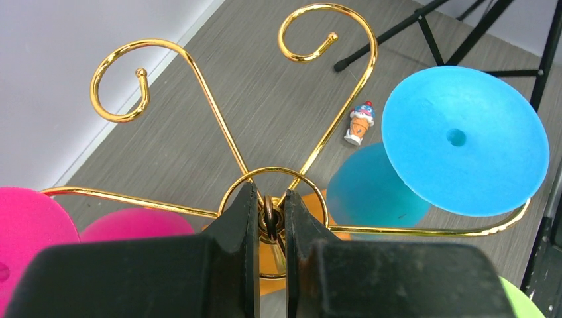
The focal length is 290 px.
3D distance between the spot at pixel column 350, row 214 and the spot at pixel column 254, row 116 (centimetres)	33.2
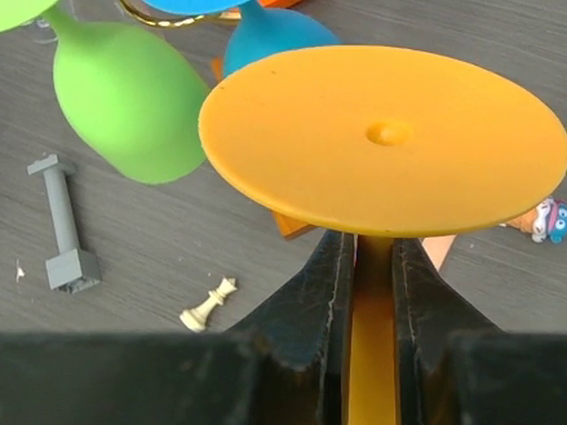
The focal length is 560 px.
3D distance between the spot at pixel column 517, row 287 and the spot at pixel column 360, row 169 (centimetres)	42.8
